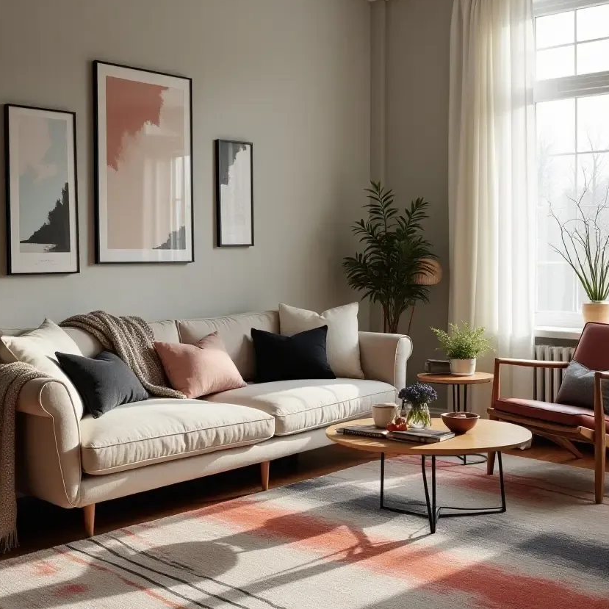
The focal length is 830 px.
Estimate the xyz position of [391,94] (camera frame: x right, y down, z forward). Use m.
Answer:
(0.64, -1.56, 6.14)

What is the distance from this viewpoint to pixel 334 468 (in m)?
4.71

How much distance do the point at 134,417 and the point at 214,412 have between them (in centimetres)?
41

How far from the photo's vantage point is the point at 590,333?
184 inches

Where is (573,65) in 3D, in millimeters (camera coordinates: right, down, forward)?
(1749, -1558, 5362)

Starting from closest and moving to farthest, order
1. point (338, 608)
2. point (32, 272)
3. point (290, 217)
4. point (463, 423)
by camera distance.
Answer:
point (338, 608), point (463, 423), point (32, 272), point (290, 217)

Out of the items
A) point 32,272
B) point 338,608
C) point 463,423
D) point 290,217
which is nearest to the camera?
point 338,608

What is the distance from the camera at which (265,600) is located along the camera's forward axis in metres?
2.82

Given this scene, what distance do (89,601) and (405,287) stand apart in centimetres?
334

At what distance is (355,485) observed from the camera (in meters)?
4.24

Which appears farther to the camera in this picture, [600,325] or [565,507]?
[600,325]

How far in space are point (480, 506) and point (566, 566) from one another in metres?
0.79

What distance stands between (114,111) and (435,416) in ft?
9.77

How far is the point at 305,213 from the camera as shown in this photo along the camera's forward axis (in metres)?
5.75

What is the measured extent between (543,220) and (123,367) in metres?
3.04

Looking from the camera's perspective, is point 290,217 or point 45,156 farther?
point 290,217

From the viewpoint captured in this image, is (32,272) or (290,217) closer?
(32,272)

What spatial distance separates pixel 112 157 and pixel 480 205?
239 centimetres

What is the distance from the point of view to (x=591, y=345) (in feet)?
15.1

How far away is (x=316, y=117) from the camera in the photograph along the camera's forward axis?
5800 mm

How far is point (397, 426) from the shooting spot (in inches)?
141

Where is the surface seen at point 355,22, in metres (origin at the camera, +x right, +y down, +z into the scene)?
(0.37, -2.06, 6.06)

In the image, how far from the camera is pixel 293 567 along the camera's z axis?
3110mm
